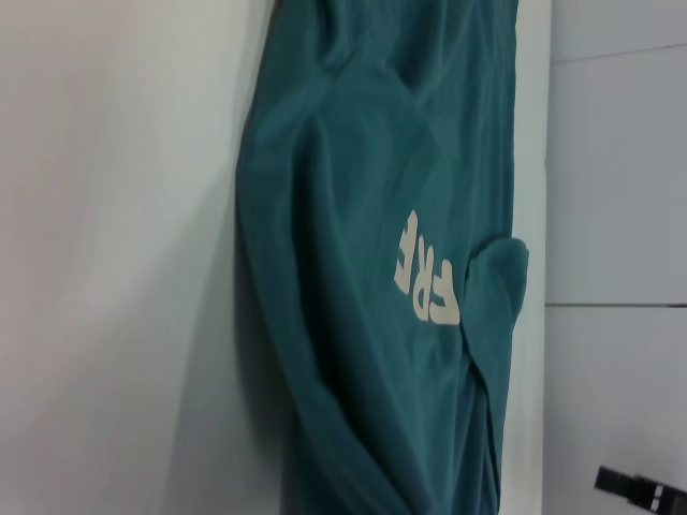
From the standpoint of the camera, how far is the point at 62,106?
0.159m

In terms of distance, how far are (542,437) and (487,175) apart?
1.526 feet

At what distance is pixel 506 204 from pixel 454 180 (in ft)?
0.503

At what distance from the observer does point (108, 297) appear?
0.172 m

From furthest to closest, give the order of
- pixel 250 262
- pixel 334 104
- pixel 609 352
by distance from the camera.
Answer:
1. pixel 609 352
2. pixel 334 104
3. pixel 250 262

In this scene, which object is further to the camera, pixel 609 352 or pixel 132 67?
pixel 609 352

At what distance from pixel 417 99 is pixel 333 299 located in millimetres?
145

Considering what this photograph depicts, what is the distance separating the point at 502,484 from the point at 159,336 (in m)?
0.515

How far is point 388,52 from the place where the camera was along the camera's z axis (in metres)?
0.339

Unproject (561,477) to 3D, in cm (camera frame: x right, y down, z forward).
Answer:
(30.5, 29.3, 89.4)

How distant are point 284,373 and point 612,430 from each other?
0.780m

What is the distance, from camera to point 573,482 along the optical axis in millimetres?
888

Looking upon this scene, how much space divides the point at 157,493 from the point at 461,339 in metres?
0.304

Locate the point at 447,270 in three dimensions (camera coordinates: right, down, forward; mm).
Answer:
(76, 6, 450)

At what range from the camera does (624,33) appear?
0.997 metres

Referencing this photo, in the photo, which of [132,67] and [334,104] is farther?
[334,104]

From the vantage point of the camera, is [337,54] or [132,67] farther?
[337,54]

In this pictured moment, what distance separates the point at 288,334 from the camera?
0.733 ft

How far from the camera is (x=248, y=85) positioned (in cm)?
23.4

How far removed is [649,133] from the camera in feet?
3.115

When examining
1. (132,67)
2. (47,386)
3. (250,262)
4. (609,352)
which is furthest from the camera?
(609,352)

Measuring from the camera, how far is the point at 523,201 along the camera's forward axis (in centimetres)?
77.2

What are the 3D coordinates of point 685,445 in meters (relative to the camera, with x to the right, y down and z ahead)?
(0.446, 0.236, 0.845)
